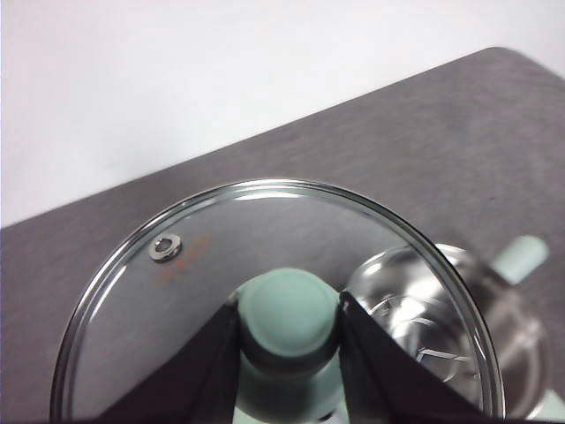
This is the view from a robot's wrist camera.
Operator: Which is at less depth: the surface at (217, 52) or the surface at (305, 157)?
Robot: The surface at (217, 52)
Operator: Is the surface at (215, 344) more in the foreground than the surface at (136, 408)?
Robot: No
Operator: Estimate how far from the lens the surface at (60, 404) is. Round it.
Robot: 5 inches
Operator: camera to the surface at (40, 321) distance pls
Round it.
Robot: 18 inches
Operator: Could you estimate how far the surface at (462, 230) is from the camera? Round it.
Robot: 22 inches
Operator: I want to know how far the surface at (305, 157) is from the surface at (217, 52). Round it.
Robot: 8 inches
